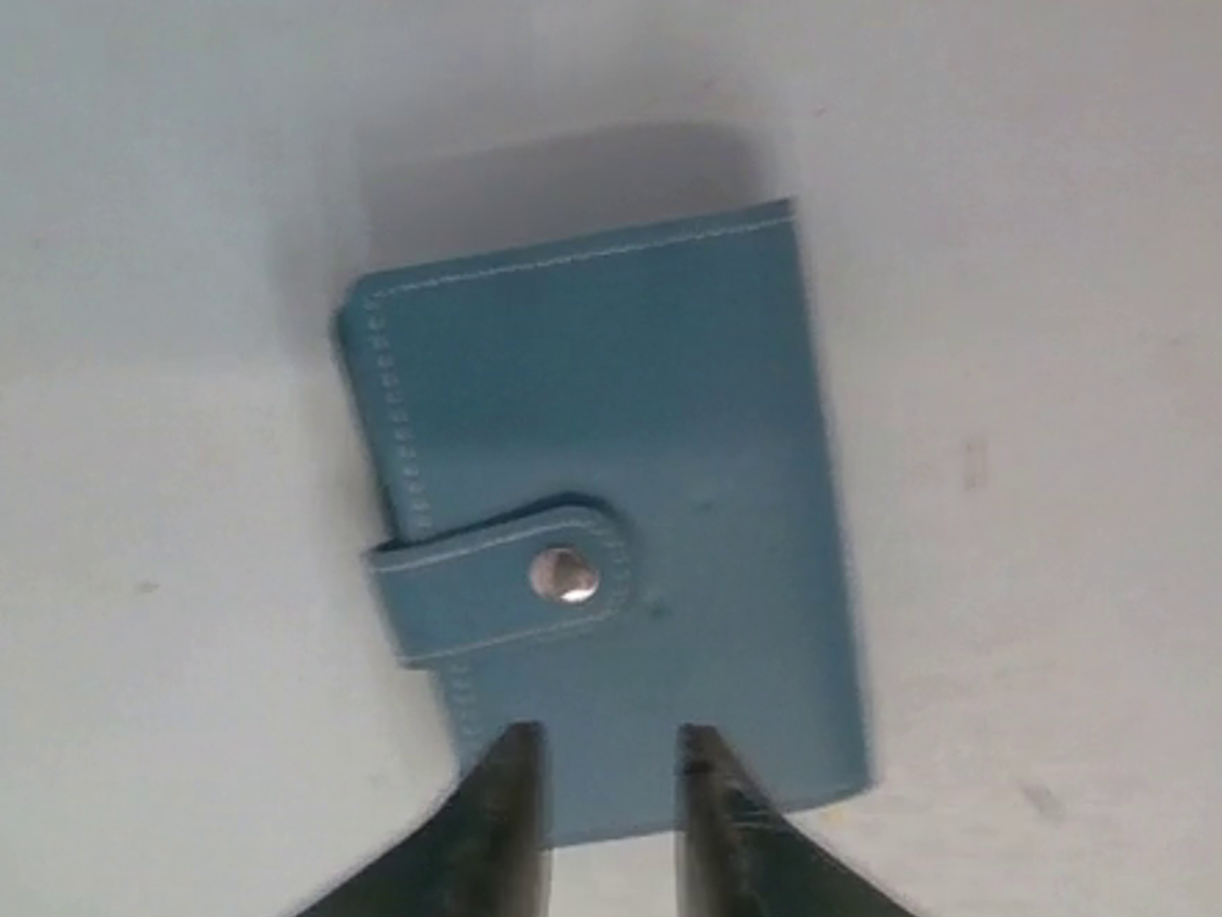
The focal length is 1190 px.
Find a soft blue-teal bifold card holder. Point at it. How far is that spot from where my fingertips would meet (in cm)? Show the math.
Where the fingertips would meet: pixel (608, 751), depth ≈ 14.9 cm
Soft blue-teal bifold card holder: pixel (586, 369), depth ≈ 18.8 cm
Forward = object depth - fingertip depth = 18.8 - 14.9 = 3.9 cm
Right of the fingertips ≈ -0.4 cm
Down from the fingertips ≈ -5.5 cm
Total distance = sqrt(forward^2 + right^2 + down^2) = sqrt(3.9^2 + (-0.4)^2 + (-5.5)^2) = 6.8 cm
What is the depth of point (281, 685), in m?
0.227
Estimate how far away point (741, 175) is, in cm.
20.0
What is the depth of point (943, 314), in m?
0.208
